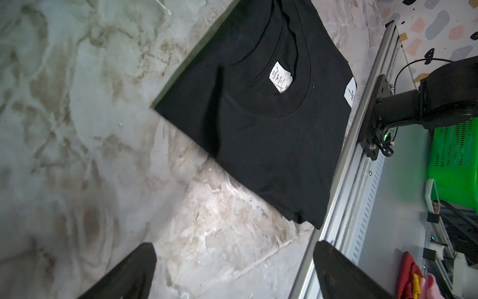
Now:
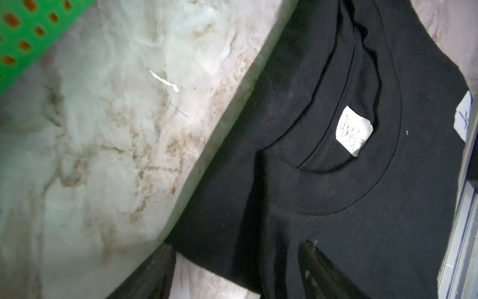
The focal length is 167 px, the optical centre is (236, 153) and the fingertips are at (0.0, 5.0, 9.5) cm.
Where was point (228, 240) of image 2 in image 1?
[198, 111]
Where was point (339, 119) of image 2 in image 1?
[272, 68]
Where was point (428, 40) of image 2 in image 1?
[330, 40]
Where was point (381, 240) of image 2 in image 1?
[294, 144]
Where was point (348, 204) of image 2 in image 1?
[275, 117]
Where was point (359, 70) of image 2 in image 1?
[285, 42]
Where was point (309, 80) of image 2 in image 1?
[253, 35]
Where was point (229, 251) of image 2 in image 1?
[197, 117]
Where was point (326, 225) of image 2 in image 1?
[260, 122]
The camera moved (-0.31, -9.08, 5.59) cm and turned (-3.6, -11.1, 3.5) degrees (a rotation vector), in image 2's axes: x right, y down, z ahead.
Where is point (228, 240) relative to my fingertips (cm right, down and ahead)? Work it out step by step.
In image 1: (198, 111)
Lens distortion: small
With the camera's turn undone = (198, 111) rotated by (3.6, 11.1, -3.5) degrees = (228, 102)
Shift in y = 102 - 240 = -138 px
Pixels from centre = 102 - 153 = -51 px
Depth = (focal length · move down - pixels from centre · move ahead) / shift = (167 · (-9.08) - (-51) · 5.59) / (-138) = (-1516.36 - (-285.09)) / (-138) = -1231.27 / (-138) = 8.9 cm
Right of the camera ≈ -0.4 cm
Down from the camera ≈ 4.4 cm
Offset = (right, down, depth) - fingertips = (-0.4, 4.4, 8.9) - (0.0, 5.0, 9.5) = (-0.4, -0.6, -0.6) cm
Between the fingers? yes
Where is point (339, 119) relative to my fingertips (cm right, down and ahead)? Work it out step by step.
In image 1: (272, 68)
Lens distortion: small
With the camera's turn undone = (272, 68) rotated by (3.6, 11.1, -3.5) degrees = (304, 45)
Shift in y = 45 - 119 = -74 px
Pixels from centre = 45 - 153 = -108 px
Depth = (focal length · move down - pixels from centre · move ahead) / shift = (167 · (-9.08) - (-108) · 5.59) / (-74) = (-1516.36 - (-603.72)) / (-74) = -912.64 / (-74) = 12.3 cm
Right of the camera = (x - centre x) · depth / focal length = (339 - 236) · 12.3 / 167 = 7.6 cm
Down from the camera = (y - centre y) · depth / focal length = (119 - 153) · 12.3 / 167 = -2.5 cm
Offset = (right, down, depth) - fingertips = (7.6, -2.5, 12.3) - (0.0, 5.0, 9.5) = (7.6, -7.5, 2.8) cm
Between the fingers? no
